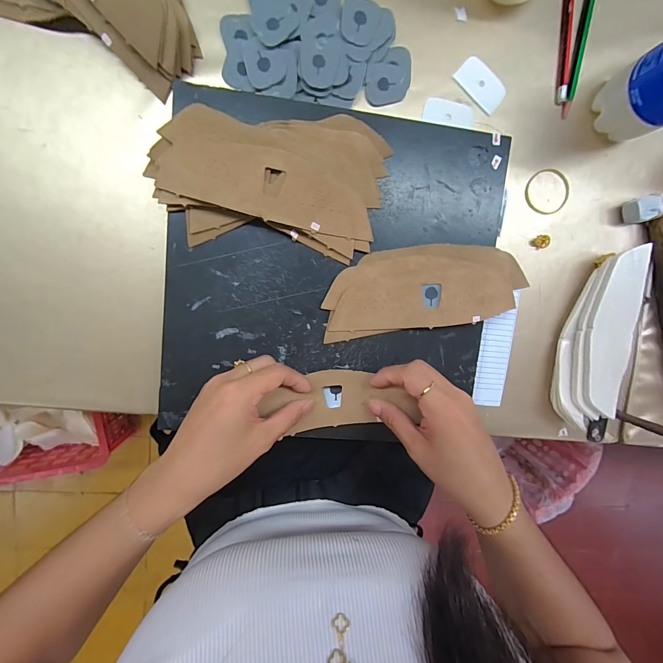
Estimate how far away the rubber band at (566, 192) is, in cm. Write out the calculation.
Opposite edges: (547, 168), (547, 215)
Real size ~ 4.9 cm
Size in pixels = 215 - 168 = 47 px
Focal length ~ 330 px
Distance = focal length * real size / size in pixels = 330 * 4.9 / 47 = 34.4 cm
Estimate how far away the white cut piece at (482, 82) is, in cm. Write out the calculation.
Opposite edges: (462, 64), (499, 104)
Real size ~ 5.4 cm
Size in pixels = sqrt((499 - 462)**2 + (104 - 64)**2) = 54 px
Distance = focal length * real size / size in pixels = 330 * 5.4 / 54 = 33.0 cm
